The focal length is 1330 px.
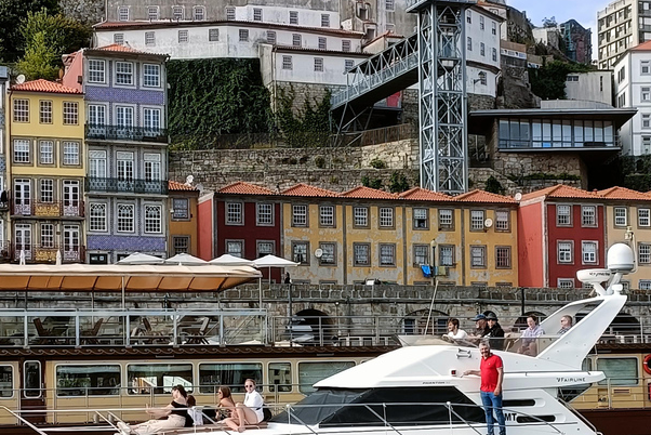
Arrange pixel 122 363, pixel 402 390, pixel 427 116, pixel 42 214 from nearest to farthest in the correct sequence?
1. pixel 402 390
2. pixel 122 363
3. pixel 42 214
4. pixel 427 116

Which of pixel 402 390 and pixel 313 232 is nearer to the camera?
pixel 402 390

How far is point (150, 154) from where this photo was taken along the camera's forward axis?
53.9 meters

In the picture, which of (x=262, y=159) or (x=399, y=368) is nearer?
(x=399, y=368)

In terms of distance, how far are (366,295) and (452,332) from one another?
1147 inches

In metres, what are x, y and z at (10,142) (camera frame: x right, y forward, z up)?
(-12.23, 51.82, 2.92)

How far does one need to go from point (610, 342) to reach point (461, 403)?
511 inches

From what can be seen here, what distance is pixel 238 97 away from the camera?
78.3m

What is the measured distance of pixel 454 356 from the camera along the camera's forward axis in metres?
20.1

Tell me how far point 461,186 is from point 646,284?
13073mm

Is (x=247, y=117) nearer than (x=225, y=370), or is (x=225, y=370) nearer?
(x=225, y=370)

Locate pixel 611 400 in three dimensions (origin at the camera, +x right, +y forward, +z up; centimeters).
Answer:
(628, 2912, -402)

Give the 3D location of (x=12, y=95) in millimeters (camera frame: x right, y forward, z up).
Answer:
(-12173, 51913, 4731)

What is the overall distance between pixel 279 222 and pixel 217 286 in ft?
85.5

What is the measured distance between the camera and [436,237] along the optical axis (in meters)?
57.6

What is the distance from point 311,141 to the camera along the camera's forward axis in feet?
251

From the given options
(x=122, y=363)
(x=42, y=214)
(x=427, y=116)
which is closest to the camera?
(x=122, y=363)

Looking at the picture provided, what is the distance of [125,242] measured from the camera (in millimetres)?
52889

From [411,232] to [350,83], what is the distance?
24176mm

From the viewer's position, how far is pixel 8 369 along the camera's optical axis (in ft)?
89.2

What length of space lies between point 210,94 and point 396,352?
194 ft

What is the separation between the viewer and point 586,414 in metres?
28.4

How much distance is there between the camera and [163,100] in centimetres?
5478
